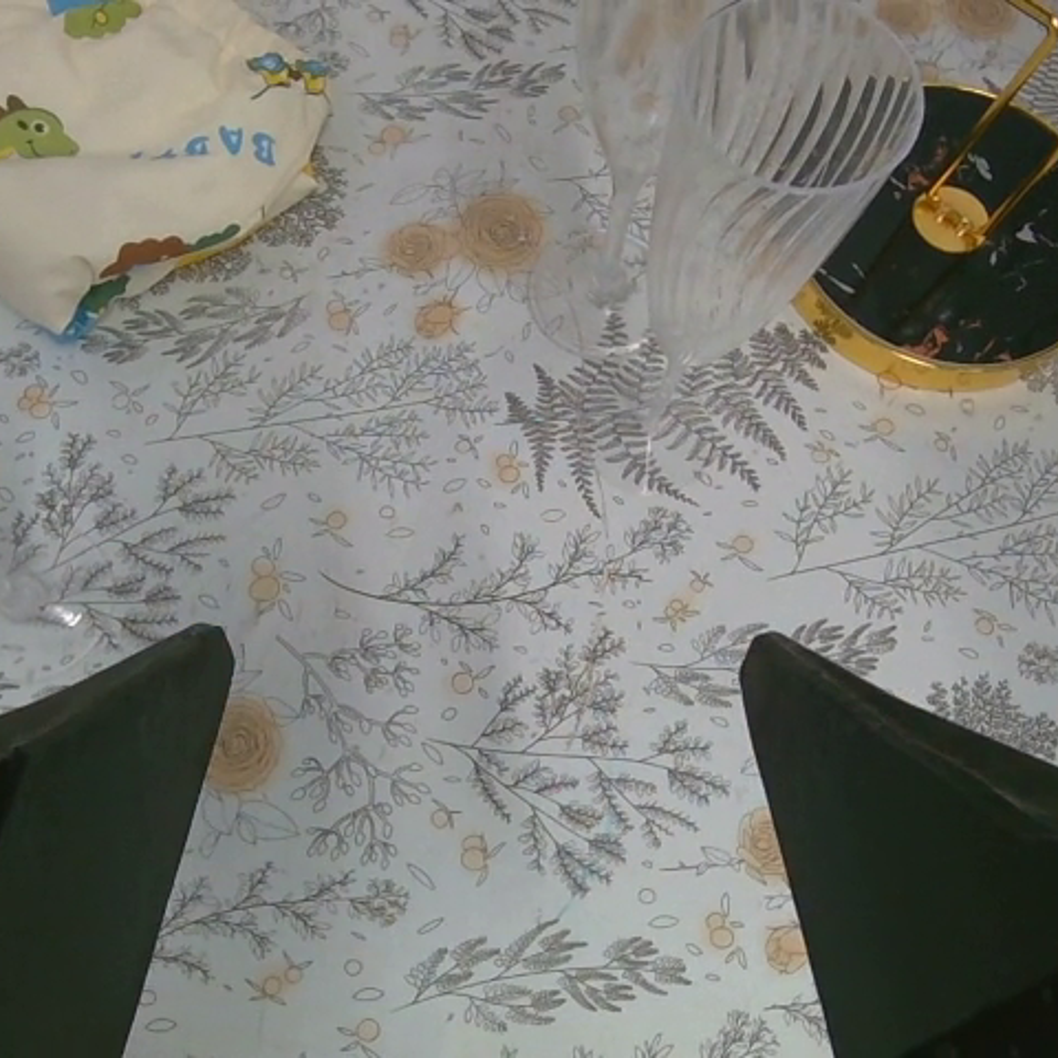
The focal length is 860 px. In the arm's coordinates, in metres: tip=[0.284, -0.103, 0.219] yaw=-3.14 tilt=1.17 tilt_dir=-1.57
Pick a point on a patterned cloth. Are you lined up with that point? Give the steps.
Patterned cloth: at (82, 148)
Where the gripper would land, going straight down: (477, 734)
Error right in the image ≈ -0.175 m
Error up in the image ≈ 0.246 m
Image right, in the arm's axes = (cos(yaw), sin(yaw)) = (cos(-3.14), sin(-3.14)) = (-1.000, -0.002)
Image up, in the arm's axes = (-sin(yaw), cos(yaw)) = (0.002, -1.000)
Move = error right · image right + error up · image up = -0.175 · (-1.000, -0.002) + 0.246 · (0.002, -1.000) = (0.175, -0.246) m
New position = tip + move = (0.284, -0.103) + (0.175, -0.246) = (0.459, -0.349) m
Length of the move = √(0.175² + (-0.246)²) = 0.302 m
Lined up (within 0.02 m)? 0.302 ≥ 0.02, so no
